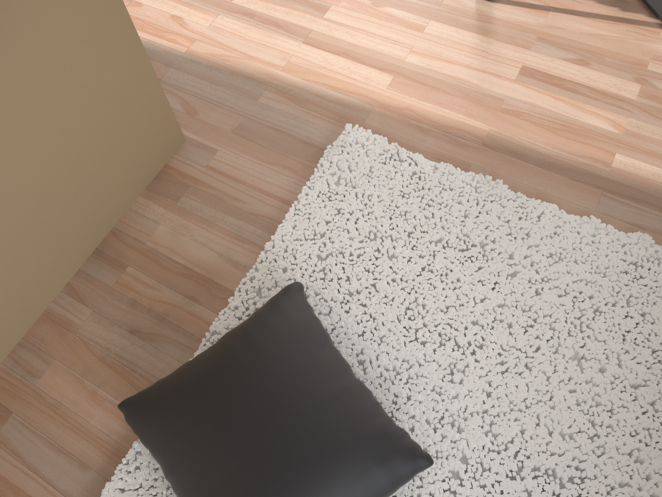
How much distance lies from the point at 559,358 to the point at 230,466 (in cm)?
91

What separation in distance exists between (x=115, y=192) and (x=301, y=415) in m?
0.97

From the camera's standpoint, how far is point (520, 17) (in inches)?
91.3

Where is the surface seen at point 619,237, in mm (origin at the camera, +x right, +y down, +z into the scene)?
(882, -35, 1827)

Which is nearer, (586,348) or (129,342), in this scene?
(586,348)

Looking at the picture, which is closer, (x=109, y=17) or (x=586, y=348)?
(x=109, y=17)

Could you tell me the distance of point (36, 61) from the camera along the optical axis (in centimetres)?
142

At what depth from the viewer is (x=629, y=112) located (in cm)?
207

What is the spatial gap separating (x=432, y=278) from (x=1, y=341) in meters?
1.28

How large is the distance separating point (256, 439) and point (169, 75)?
1.49m

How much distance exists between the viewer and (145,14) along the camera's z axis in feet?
8.14

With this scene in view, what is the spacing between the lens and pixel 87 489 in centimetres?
165

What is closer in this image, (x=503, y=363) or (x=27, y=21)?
(x=27, y=21)

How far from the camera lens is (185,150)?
83.8 inches

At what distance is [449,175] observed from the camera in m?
1.97

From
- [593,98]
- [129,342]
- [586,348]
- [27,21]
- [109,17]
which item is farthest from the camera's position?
[593,98]

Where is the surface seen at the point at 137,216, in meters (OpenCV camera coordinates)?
(-0.66, -0.11, 2.01)

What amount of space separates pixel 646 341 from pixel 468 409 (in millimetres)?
534

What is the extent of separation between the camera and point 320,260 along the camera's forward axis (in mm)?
1890

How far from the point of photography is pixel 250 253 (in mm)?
1923

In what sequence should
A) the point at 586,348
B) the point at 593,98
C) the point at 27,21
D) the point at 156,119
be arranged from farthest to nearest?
the point at 593,98, the point at 156,119, the point at 586,348, the point at 27,21

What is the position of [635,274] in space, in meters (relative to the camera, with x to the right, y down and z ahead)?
(0.89, 0.07, 1.77)

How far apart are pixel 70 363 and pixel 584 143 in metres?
1.80
